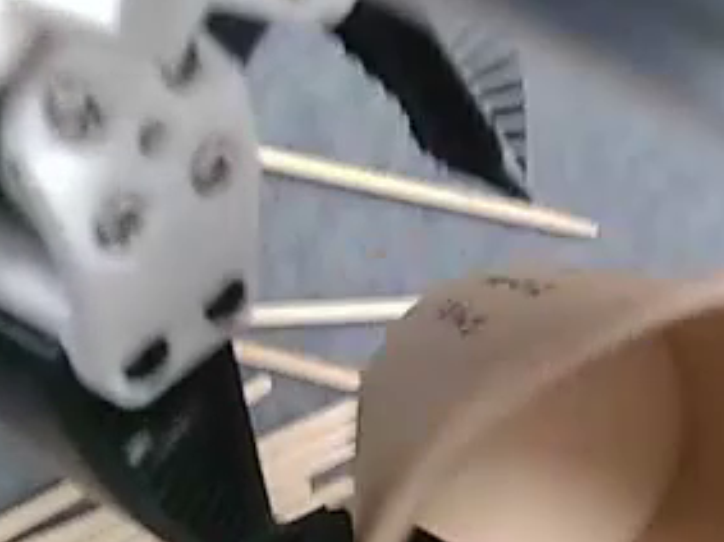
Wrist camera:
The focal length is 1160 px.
Of the spot at column 556, row 226 and the spot at column 205, row 369, the one in front from the camera's view is the spot at column 205, row 369.
In the real scene, the spot at column 622, row 126 and the spot at column 638, row 172 are separated by 2.0cm, point to point.
In terms of distance to the camera, between the spot at column 34, row 361 and the spot at column 638, row 172 the larger belongs to the spot at column 638, row 172.
